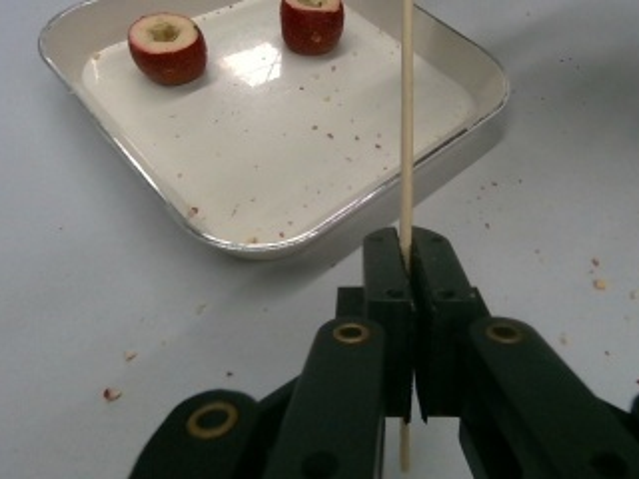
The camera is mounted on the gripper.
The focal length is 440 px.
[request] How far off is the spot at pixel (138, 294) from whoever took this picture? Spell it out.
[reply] fourteen centimetres
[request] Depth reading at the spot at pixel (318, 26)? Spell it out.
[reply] nineteen centimetres
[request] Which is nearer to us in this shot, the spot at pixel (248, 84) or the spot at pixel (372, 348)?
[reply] the spot at pixel (372, 348)
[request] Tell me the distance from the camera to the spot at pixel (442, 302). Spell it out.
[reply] seven centimetres
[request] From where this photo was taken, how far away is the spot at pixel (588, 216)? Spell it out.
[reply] sixteen centimetres
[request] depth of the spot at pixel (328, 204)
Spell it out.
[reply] sixteen centimetres
